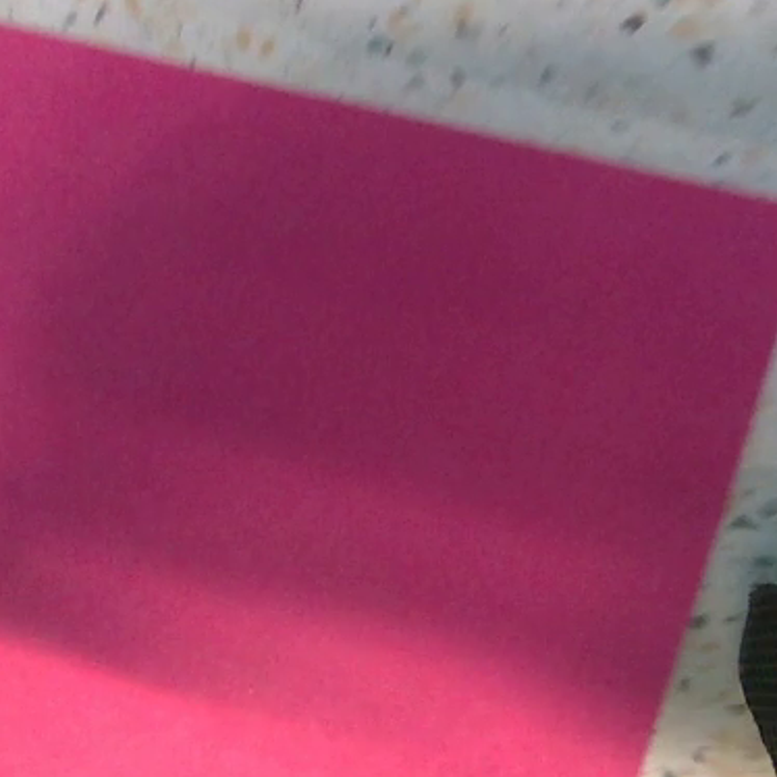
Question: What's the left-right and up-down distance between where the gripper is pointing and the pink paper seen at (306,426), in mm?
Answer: Left 6 mm, then up 16 mm

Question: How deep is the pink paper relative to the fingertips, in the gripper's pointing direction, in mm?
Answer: 18 mm

